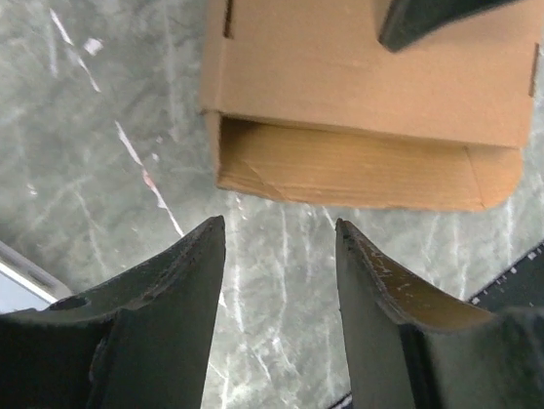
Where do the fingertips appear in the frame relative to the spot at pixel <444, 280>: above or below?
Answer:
The fingertips appear above the spot at pixel <444, 280> in the frame.
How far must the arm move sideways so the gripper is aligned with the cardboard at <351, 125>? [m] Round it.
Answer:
Just about 0.03 m right.
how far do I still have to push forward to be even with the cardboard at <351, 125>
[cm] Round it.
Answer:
Still 6 cm.
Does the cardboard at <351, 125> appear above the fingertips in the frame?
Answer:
Yes.
